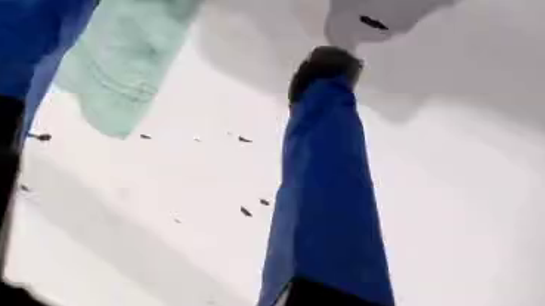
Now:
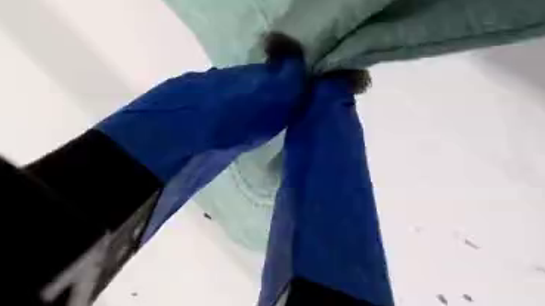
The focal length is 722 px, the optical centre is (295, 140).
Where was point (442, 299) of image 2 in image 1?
[241, 209]
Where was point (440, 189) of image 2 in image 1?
[177, 80]
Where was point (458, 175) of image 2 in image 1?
[183, 56]
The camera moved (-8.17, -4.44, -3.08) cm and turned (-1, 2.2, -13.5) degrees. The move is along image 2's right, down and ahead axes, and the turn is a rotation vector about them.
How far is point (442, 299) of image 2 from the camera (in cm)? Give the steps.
In image 1: (241, 209)
Lens distortion: small
Corrected for the turn = (241, 209) rotated by (1, -2.2, 13.5) degrees = (200, 179)
Disparity in x = 200 − 442 = -242 px
Pixels from centre = 200 − 295 = -95 px
Depth = (focal length × move right − pixels from centre × move ahead) / disparity = (722 × (-8.17) − (-95) × (-3.08)) / (-242) = (-5898.74 − 292.6) / (-242) = -6191.34 / (-242) = 25.6 cm
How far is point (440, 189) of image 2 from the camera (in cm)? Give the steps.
In image 1: (177, 80)
Lens distortion: small
Corrected for the turn = (177, 80) rotated by (1, -2.2, 13.5) degrees = (167, 38)
Disparity in x = 167 − 440 = -273 px
Pixels from centre = 167 − 295 = -128 px
Depth = (focal length × move right − pixels from centre × move ahead) / disparity = (722 × (-8.17) − (-128) × (-3.08)) / (-273) = (-5898.74 − 394.24) / (-273) = -6292.98 / (-273) = 23.1 cm
